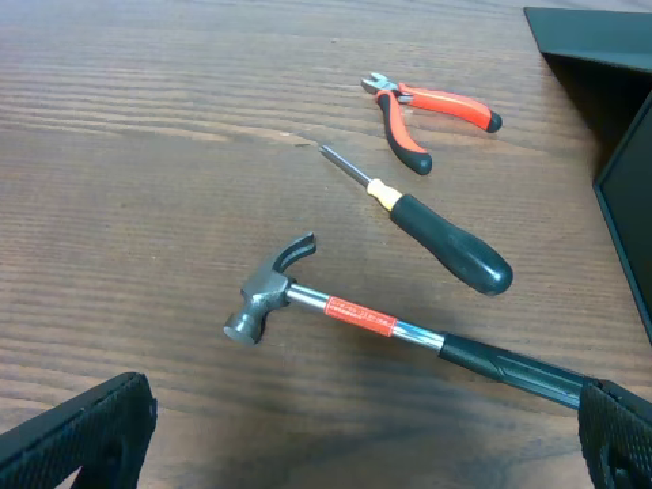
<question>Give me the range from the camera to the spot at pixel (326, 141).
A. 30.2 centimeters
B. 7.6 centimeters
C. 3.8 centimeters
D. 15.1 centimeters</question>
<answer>A</answer>
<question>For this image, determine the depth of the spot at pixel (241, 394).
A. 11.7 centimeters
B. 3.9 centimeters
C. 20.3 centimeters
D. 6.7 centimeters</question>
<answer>C</answer>
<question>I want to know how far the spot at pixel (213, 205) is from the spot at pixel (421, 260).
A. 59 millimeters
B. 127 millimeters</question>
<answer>B</answer>
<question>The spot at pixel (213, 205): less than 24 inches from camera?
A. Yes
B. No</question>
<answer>A</answer>
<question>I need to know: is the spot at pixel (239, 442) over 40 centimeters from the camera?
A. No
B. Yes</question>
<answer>A</answer>
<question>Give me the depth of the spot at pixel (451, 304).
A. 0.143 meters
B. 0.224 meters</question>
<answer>B</answer>
